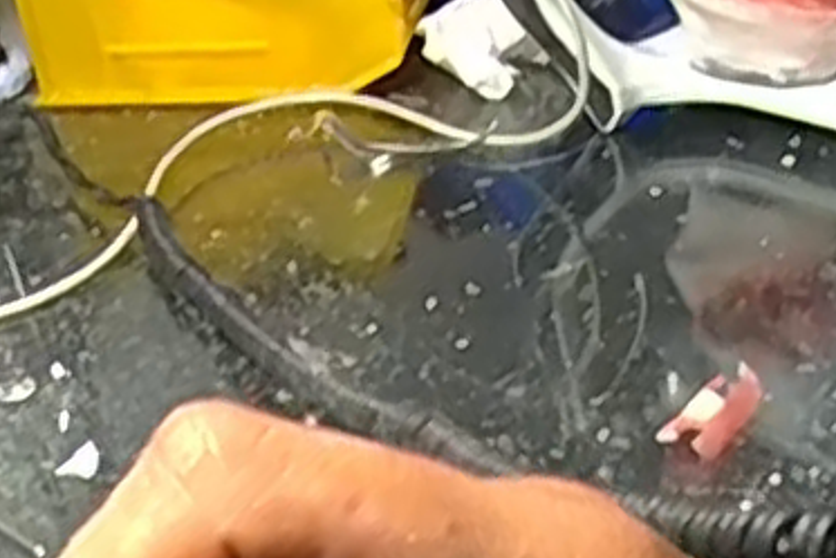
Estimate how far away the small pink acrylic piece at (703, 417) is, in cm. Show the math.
Endpoints: (744, 362), (662, 444)
True size ≈ 3.2 cm
Size in the image = √((744 - 662)² + (444 - 362)²) = 116 px
Focal length ≈ 1340 px
Distance from the camera = focal length × true size / size in the image = 1340 × 3.2 / 116 = 37.0 cm
